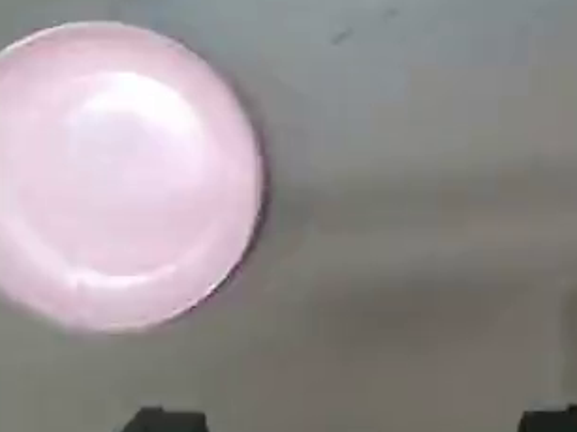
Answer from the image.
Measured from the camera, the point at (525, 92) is 18.5 in away.
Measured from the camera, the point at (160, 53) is 18.8 in away.
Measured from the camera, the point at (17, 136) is 20.1 in away.
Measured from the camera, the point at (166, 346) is 20.9 in away.
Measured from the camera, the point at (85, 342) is 21.2 in away.
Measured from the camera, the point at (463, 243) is 19.5 in away.
